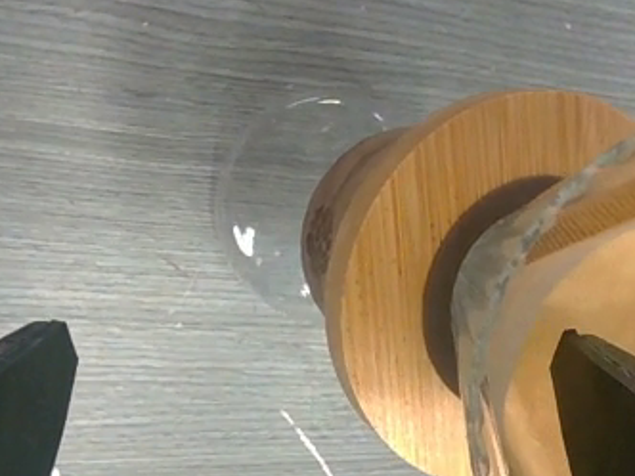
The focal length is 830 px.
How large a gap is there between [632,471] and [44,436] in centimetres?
9.1

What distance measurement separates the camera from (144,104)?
0.301 metres

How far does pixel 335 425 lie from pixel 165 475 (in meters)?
0.074

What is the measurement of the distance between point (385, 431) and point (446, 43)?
7.66 inches

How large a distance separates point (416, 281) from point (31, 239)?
166 millimetres

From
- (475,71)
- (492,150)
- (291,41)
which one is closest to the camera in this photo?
(492,150)

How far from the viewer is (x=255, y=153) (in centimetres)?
31.9

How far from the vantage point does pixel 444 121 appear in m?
0.183

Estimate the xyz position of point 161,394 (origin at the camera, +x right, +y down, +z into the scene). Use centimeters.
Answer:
(-6.1, 6.2, 32.5)

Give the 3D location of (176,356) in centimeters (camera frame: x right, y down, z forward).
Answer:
(-5.5, 4.7, 32.4)

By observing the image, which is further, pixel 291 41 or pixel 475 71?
pixel 475 71

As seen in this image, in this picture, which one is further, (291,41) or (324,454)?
(324,454)

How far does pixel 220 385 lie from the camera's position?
33.3 cm

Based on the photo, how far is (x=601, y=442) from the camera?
4.79 inches

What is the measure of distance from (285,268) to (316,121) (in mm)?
60

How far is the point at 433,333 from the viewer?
0.192 m

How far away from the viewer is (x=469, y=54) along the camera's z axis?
0.343 metres

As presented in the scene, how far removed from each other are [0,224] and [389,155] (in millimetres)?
166

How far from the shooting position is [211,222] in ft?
1.044

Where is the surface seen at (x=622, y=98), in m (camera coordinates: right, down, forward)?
(0.138, -0.063, 0.374)

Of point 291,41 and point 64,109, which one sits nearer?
point 64,109

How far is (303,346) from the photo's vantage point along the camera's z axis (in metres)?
0.342

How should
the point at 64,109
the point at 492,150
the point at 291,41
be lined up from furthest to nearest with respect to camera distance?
the point at 291,41, the point at 64,109, the point at 492,150
